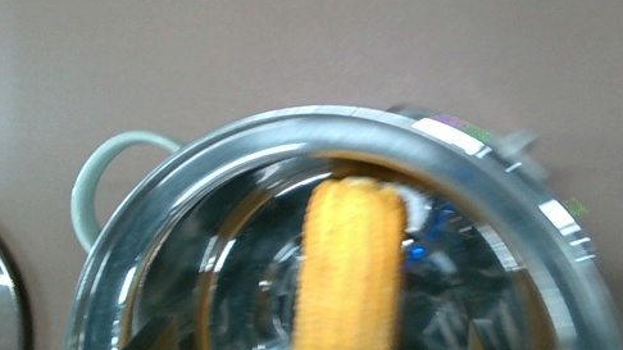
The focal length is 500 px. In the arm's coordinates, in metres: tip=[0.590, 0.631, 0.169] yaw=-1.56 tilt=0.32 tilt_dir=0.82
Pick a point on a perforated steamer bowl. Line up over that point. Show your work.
Perforated steamer bowl: at (199, 248)
Spot straight below the gripper: (378, 286)
Gap right in the picture ~ -0.089 m
Gap up in the picture ~ 0.020 m
Picture right, in the arm's axes = (cos(yaw), sin(yaw)) = (cos(-1.56), sin(-1.56)) = (0.011, -1.000)
Picture up, in the arm's axes = (-sin(yaw), cos(yaw)) = (1.000, 0.011)
Move = gap right * picture right + gap up * picture up = -0.089 * (0.011, -1.000) + 0.020 * (1.000, 0.011) = (0.019, 0.089) m
Target = tip + move = (0.590, 0.631) + (0.019, 0.089) = (0.609, 0.720) m
Length of the move = sqrt(0.019**2 + 0.089**2) = 0.091 m
Lined up before moving (within 0.02 m)? 0.091 >= 0.02, so no
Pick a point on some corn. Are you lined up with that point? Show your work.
Corn: at (350, 280)
Spot straight below the gripper: (378, 286)
Gap right in the picture ~ -0.013 m
Gap up in the picture ~ 0.004 m
Picture right, in the arm's axes = (cos(yaw), sin(yaw)) = (cos(-1.56), sin(-1.56)) = (0.011, -1.000)
Picture up, in the arm's axes = (-sin(yaw), cos(yaw)) = (1.000, 0.011)
Move = gap right * picture right + gap up * picture up = -0.013 * (0.011, -1.000) + 0.004 * (1.000, 0.011) = (0.004, 0.013) m
Target = tip + move = (0.590, 0.631) + (0.004, 0.013) = (0.594, 0.644) m
Length of the move = sqrt(0.004**2 + 0.013**2) = 0.014 m
Lined up (within 0.02 m)? 0.014 < 0.02, so yes
